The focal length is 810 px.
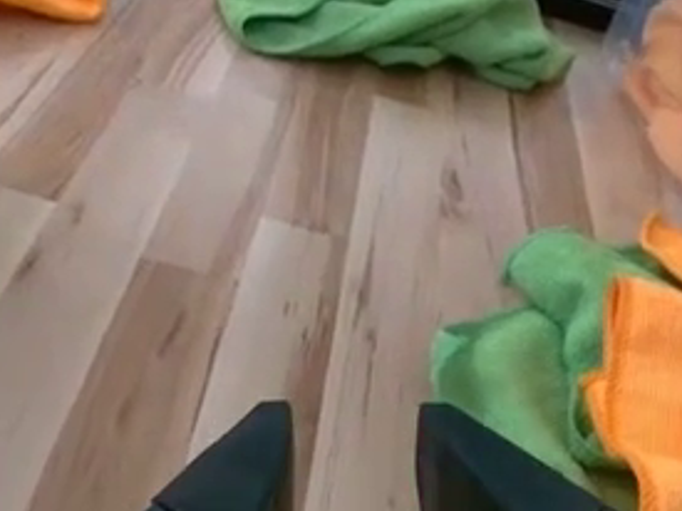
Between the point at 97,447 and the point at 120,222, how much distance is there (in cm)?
11.9

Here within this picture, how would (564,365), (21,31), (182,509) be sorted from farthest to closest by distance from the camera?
(21,31)
(564,365)
(182,509)

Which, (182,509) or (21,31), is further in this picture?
(21,31)

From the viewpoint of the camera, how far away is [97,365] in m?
0.29

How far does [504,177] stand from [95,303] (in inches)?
9.93

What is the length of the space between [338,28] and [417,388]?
26.9 cm

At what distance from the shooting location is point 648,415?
11.58 inches

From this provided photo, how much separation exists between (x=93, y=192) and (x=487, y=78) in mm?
294

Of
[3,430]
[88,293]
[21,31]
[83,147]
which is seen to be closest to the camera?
[3,430]

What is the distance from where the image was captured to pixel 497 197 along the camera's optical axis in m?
0.45

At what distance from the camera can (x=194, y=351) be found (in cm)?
31.3

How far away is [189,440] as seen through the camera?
0.28 metres

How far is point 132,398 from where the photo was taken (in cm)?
28.8

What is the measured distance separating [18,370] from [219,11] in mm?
318

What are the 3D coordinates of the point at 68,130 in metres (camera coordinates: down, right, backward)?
(-0.062, -0.135, -0.394)

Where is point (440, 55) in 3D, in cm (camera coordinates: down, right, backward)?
(-12.9, 6.3, -53.4)

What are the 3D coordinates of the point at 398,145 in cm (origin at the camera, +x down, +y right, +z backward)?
(-6.2, 3.1, -46.4)

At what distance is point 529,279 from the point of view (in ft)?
1.25

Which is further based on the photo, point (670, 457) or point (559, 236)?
point (559, 236)

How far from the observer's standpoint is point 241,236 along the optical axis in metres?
0.37

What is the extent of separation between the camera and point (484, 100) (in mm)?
532

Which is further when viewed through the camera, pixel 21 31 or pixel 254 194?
pixel 21 31

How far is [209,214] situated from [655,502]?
0.23 m
